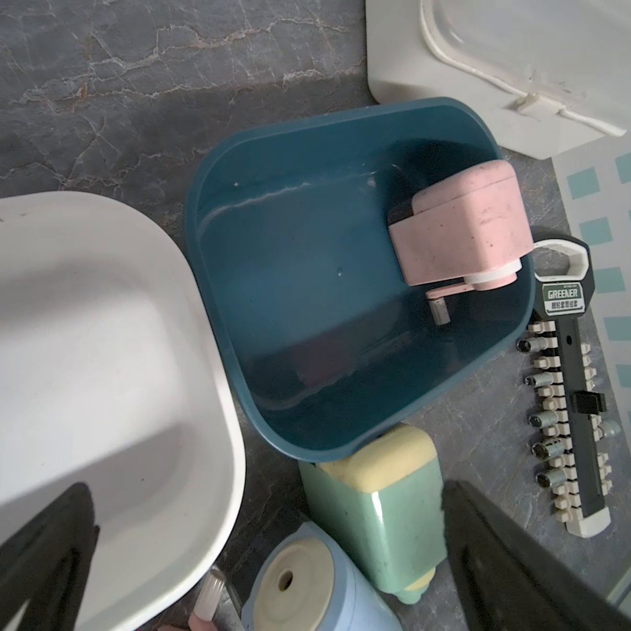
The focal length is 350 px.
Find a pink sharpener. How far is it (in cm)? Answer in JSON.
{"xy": [464, 237], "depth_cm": 23.2}
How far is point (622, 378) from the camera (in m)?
0.463
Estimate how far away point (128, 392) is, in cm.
20.1
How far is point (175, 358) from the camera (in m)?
0.207
